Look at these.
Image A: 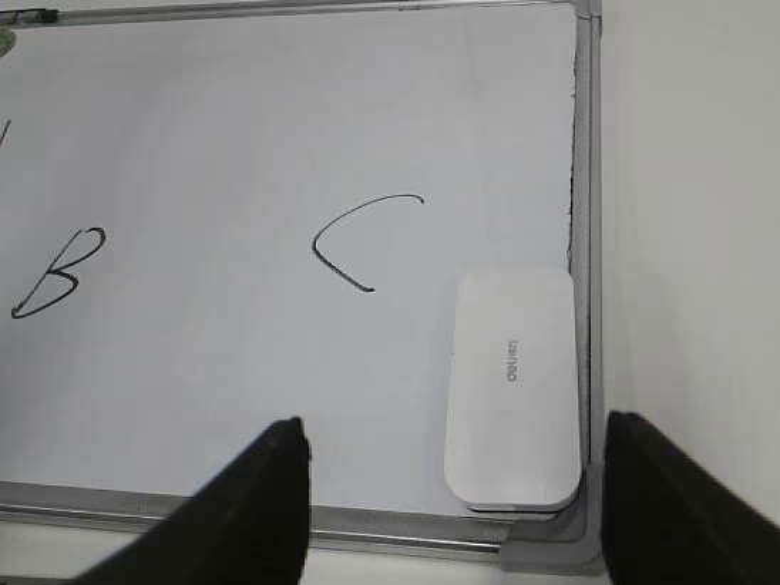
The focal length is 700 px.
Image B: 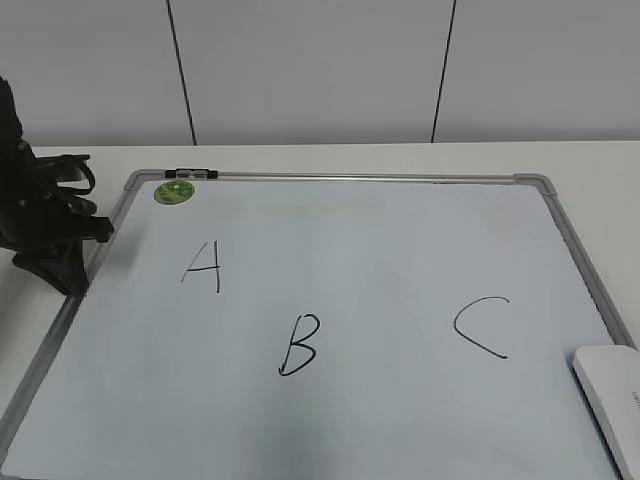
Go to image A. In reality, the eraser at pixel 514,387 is 63 mm wide.
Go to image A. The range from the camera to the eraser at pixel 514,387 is 335 mm.
